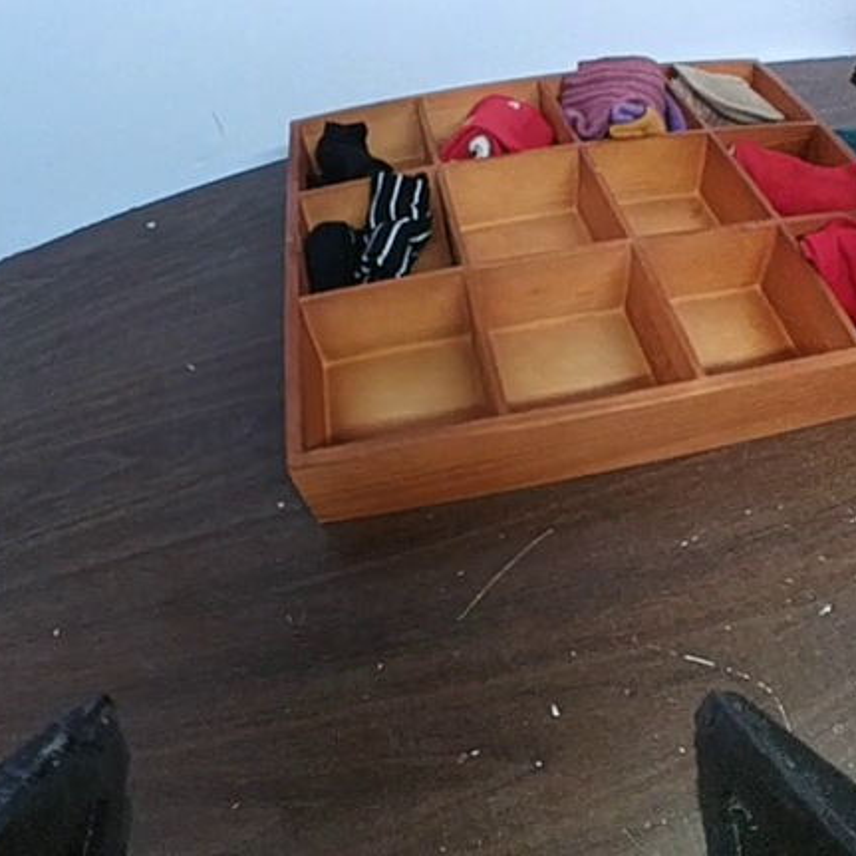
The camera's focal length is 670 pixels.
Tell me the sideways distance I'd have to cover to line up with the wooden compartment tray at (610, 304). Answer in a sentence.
Seen from the wrist camera, the wooden compartment tray is offset from the fingertips by 99 millimetres to the right.
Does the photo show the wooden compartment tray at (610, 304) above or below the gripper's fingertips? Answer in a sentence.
In the photo, the wooden compartment tray at (610, 304) is above the gripper's fingertips.
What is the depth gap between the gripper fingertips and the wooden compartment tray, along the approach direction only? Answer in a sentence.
Along the tool axis, the wooden compartment tray sits beyond the tool tip by 255 millimetres.
